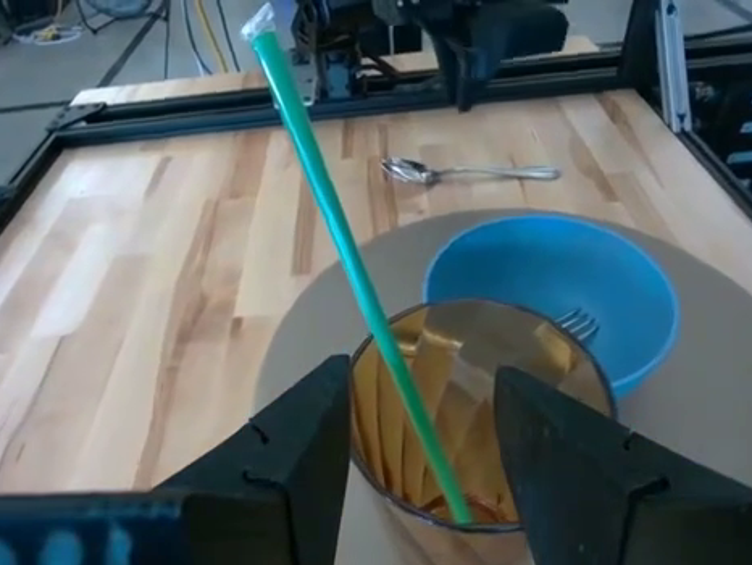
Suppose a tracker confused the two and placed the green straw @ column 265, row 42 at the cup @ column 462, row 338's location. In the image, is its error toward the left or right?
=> right
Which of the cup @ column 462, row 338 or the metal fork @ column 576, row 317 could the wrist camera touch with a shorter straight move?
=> the cup
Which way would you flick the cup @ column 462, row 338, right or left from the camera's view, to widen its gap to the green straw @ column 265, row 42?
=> right
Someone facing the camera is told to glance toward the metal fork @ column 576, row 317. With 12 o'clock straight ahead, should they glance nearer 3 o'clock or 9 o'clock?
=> 9 o'clock
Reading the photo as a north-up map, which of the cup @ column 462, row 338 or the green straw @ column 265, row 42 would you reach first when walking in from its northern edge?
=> the green straw
